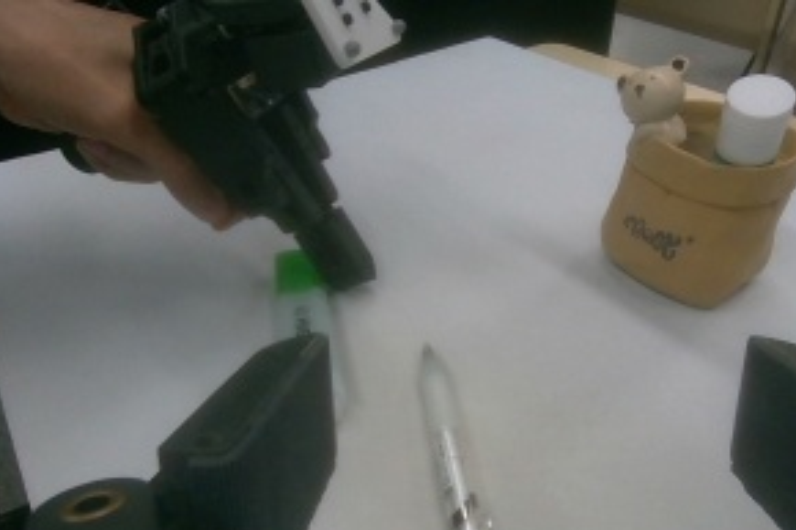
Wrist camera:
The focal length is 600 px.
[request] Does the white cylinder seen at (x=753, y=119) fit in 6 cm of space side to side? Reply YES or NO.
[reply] YES
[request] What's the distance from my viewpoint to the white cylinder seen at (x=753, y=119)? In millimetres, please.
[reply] 230 mm
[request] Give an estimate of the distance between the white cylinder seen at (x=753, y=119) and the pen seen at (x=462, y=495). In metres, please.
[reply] 0.180 m
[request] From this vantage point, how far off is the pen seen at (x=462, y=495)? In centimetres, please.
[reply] 20.8 cm
